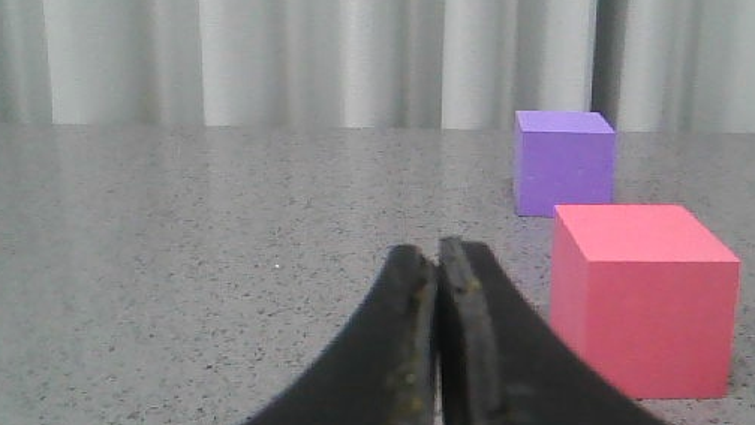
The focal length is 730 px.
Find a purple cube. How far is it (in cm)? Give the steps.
Pixel: (562, 147)
Edge pixels: (514, 163), (613, 163)
Size in the image = 613 - 514 = 99 px
Actual size ≈ 6.5 cm
Depth = focal length * actual size / size in the image = 730 * 6.5 / 99 = 47.9 cm
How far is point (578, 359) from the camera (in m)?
0.082
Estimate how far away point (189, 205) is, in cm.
50.5
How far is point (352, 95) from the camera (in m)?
0.720
